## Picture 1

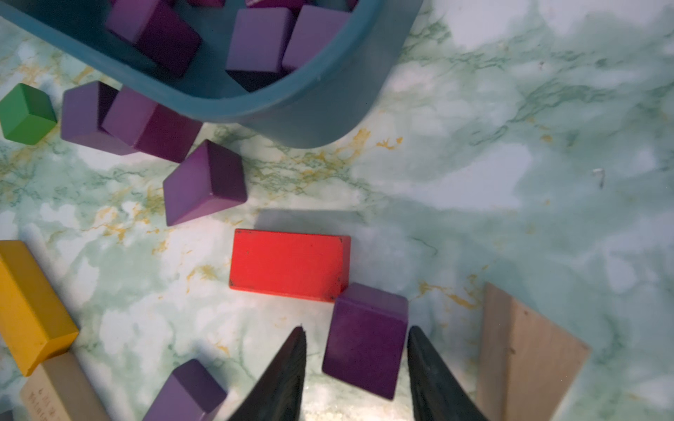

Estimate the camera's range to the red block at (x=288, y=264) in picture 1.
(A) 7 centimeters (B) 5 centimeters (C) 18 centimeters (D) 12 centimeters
D
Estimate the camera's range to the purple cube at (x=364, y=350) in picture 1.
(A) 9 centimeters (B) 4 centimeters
A
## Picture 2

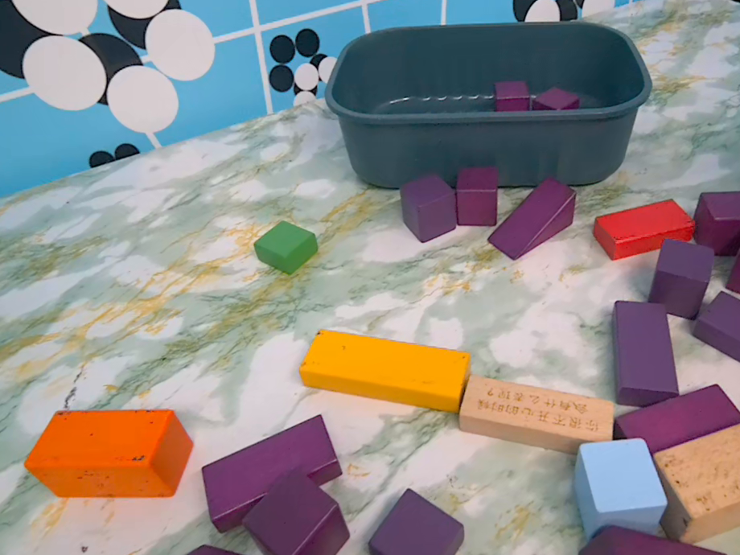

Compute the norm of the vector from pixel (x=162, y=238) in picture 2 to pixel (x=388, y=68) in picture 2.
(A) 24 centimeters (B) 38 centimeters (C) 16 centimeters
A
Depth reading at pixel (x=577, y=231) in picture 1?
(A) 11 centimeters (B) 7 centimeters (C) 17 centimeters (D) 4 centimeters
A
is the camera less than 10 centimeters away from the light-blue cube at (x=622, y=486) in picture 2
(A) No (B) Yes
A
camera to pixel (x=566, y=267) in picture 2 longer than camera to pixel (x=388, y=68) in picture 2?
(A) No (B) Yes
A
